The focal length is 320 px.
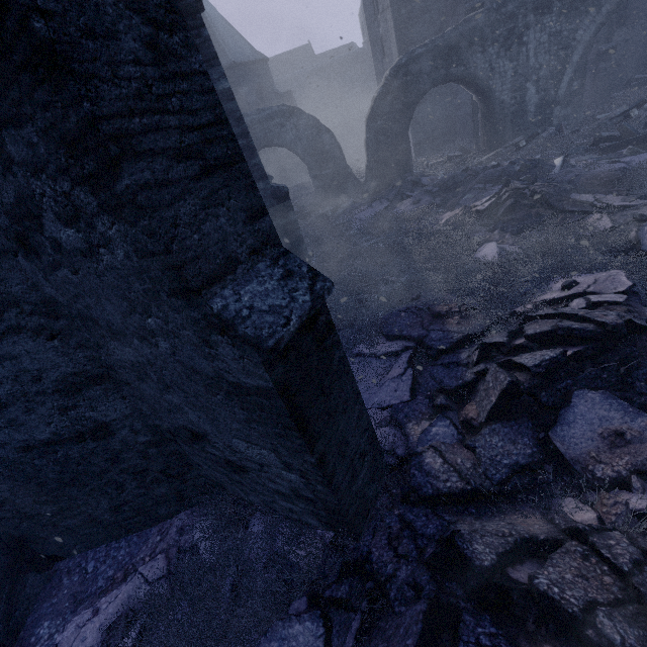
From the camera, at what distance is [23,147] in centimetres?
137

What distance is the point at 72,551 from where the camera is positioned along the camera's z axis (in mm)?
3359

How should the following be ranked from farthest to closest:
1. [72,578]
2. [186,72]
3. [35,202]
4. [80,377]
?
[72,578] → [80,377] → [35,202] → [186,72]

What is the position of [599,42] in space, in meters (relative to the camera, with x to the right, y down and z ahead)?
(11.12, -11.29, 13.02)

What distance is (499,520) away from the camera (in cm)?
212

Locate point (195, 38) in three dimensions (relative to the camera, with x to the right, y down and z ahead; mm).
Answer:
(-1912, -4254, 4836)

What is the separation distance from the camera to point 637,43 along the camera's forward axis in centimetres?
1445

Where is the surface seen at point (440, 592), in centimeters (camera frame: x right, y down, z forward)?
(62, 143, 172)

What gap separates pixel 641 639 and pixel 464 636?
70 centimetres

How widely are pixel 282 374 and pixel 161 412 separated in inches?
57.6

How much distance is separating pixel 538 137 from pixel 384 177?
5408mm

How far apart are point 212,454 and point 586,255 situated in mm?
5436

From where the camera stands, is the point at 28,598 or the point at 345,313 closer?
the point at 28,598

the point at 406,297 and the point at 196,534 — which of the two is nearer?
the point at 196,534

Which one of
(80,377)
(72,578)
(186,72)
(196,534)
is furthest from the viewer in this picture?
(72,578)

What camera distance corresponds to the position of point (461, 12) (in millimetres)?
13664

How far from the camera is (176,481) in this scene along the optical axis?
3154 millimetres

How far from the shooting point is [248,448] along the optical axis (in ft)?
7.05

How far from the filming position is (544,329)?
303 cm

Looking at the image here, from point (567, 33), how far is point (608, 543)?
48.5ft

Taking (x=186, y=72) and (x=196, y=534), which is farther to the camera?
(x=196, y=534)

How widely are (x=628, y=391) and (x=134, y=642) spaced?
397cm

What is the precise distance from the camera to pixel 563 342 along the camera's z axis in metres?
2.95
